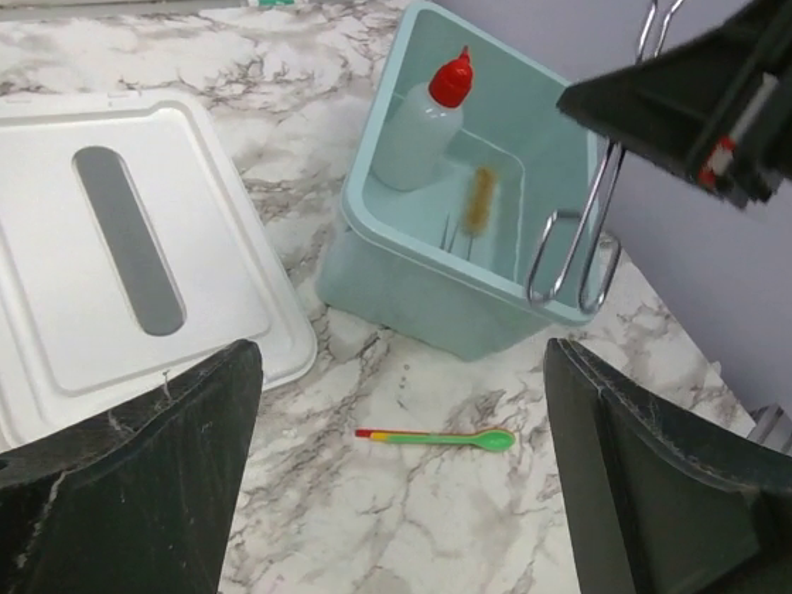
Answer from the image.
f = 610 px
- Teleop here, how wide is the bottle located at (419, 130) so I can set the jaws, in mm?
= 56
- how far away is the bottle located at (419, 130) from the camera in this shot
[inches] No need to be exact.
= 22
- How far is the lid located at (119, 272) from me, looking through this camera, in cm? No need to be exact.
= 44
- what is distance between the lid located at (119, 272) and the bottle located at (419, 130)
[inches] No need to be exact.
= 11
